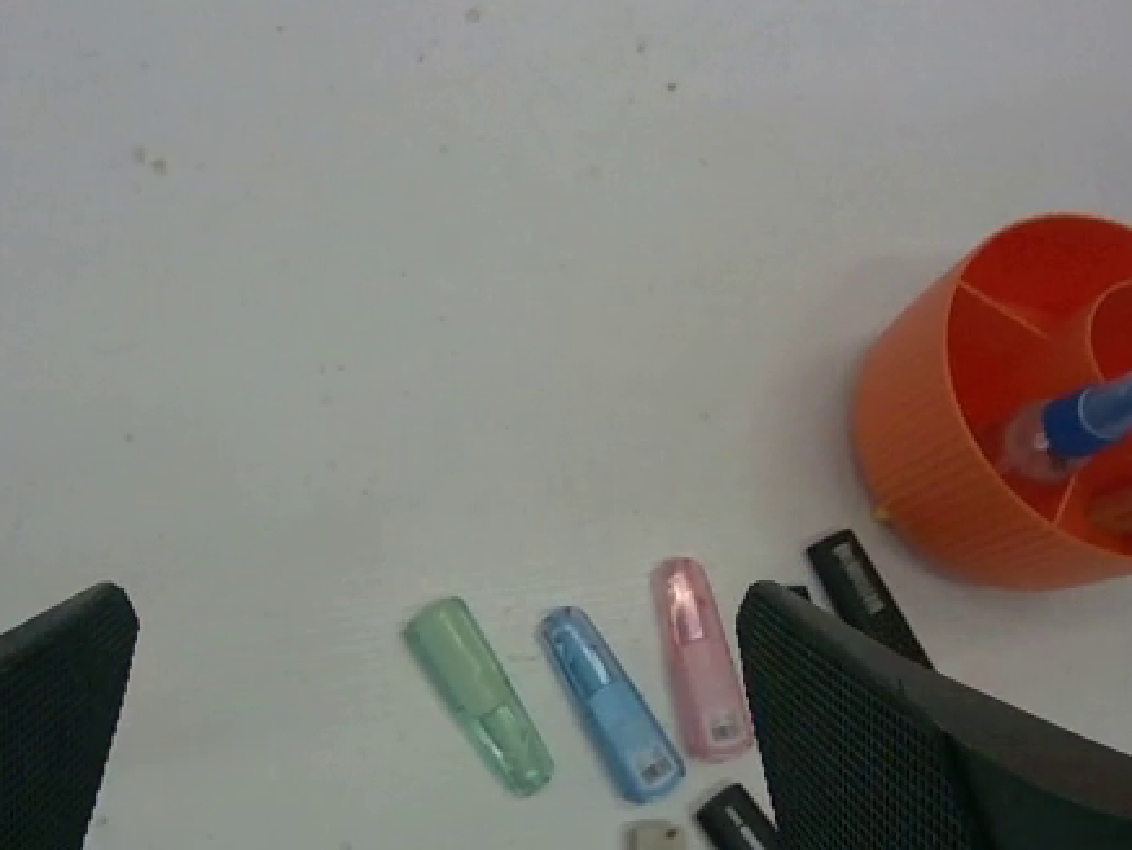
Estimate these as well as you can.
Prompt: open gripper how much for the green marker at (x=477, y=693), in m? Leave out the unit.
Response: 0.026

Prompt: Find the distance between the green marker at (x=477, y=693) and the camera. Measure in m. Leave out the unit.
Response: 0.405

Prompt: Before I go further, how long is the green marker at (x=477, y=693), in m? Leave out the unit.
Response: 0.086

